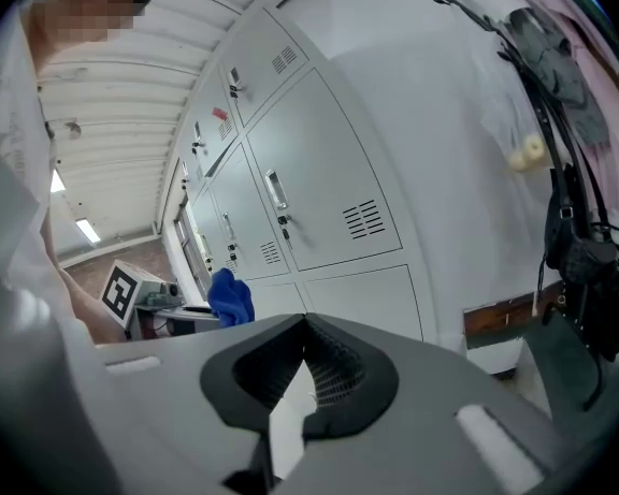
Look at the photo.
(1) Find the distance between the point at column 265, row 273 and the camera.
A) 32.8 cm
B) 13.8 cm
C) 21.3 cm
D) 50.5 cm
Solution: D) 50.5 cm
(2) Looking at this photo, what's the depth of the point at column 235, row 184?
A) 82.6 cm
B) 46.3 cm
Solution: B) 46.3 cm
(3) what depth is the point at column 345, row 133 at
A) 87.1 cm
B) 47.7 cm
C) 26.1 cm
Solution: C) 26.1 cm
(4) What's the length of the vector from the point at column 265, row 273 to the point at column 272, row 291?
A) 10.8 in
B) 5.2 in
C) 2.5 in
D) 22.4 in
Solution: C) 2.5 in
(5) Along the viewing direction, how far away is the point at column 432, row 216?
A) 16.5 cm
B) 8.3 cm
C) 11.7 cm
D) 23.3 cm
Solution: D) 23.3 cm
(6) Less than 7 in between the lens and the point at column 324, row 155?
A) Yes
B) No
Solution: B) No
